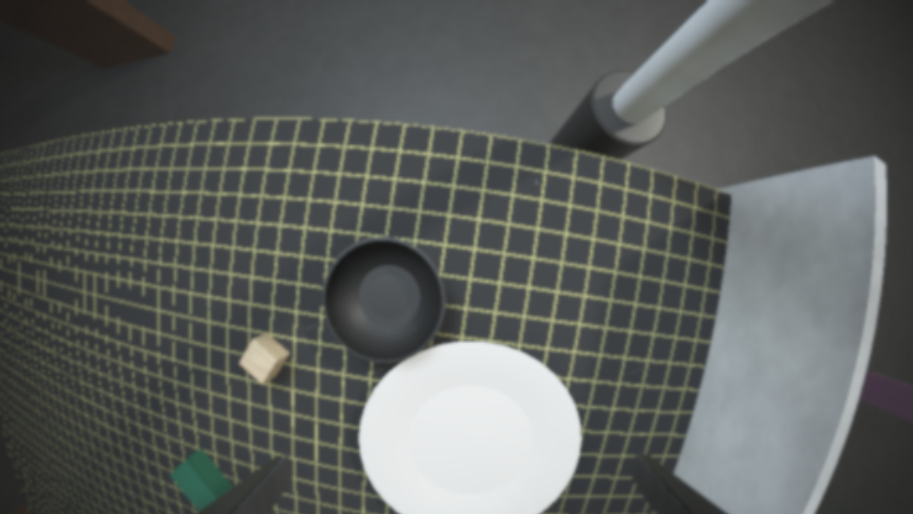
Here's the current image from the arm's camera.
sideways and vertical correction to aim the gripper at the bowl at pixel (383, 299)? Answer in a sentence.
Slide 8.6 cm left and 2.2 cm up.
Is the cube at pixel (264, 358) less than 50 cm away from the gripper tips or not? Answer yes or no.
yes
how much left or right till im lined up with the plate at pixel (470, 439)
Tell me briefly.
Best guess: 0.4 cm right.
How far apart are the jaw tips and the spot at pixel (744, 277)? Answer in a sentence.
I estimate 40.8 cm.
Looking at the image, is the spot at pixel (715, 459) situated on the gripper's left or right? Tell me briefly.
Looks like right.
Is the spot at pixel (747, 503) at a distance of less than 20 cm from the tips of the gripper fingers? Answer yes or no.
no
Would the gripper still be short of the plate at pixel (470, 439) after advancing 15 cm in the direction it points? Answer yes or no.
yes
